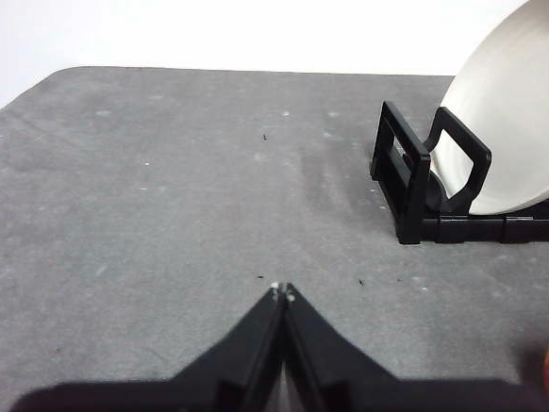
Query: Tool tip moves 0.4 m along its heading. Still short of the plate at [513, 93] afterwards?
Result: nope
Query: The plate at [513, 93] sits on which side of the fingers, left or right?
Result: Right for the plate at [513, 93].
